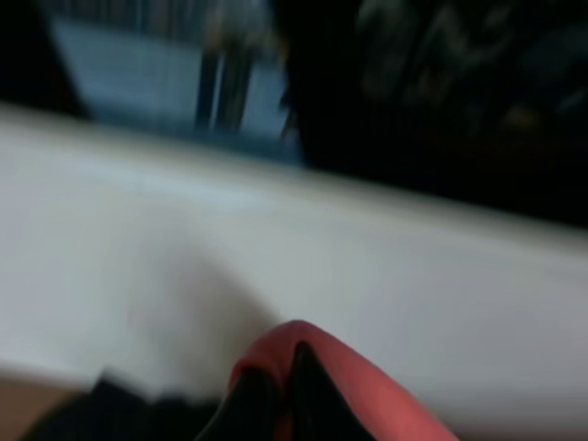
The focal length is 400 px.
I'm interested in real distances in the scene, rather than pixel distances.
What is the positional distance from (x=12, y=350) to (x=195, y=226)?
1.188 feet

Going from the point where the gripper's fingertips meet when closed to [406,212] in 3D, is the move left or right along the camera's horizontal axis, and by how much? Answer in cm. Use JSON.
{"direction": "right", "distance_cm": 11.7}

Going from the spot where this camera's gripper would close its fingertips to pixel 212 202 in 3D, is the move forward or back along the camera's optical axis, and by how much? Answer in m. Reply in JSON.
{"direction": "forward", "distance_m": 0.295}

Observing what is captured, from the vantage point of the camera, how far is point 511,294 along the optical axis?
43.9 cm

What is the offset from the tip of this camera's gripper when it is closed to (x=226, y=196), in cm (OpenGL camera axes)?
(-6.3, 5.7, -29.1)

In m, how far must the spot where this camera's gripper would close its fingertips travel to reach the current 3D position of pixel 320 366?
0.020

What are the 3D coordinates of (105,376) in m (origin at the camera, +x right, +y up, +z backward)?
(-0.266, -0.221, -0.552)

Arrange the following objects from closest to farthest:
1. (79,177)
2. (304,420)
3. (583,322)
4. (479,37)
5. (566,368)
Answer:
(304,420) → (479,37) → (79,177) → (583,322) → (566,368)

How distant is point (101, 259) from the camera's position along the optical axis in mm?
434

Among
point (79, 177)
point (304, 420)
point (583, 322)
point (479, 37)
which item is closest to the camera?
point (304, 420)

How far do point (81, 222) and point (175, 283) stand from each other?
0.391ft

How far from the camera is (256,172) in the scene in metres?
0.402

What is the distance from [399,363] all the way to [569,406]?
0.253 metres

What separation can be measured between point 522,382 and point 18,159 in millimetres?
642

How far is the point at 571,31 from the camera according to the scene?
0.342 metres

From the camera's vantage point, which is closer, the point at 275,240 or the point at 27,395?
the point at 275,240

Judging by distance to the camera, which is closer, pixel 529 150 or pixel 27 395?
pixel 529 150

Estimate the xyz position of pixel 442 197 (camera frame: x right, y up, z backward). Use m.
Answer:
(0.159, 0.024, -0.430)

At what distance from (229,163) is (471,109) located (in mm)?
239

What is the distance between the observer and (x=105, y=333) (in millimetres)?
505

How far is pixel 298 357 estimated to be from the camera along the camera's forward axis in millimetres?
82

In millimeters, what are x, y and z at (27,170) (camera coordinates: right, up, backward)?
(-259, 48, -376)

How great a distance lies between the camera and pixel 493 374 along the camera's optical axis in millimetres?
517

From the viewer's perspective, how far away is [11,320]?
0.499 meters

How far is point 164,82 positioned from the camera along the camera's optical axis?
1.219 ft

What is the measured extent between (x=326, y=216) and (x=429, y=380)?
0.965ft

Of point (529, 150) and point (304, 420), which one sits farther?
point (529, 150)
